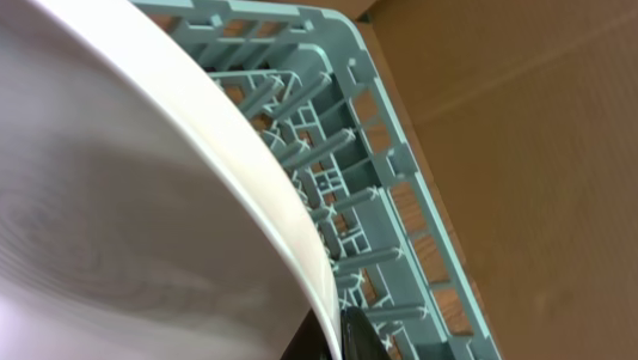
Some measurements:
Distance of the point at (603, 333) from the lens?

About 429mm.

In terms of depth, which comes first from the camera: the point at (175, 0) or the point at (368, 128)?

The point at (175, 0).

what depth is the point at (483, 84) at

About 470mm.

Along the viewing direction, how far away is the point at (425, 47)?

About 513mm.

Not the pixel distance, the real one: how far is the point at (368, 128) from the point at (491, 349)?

About 231mm.

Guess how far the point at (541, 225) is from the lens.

About 454mm.

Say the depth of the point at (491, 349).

About 338mm.

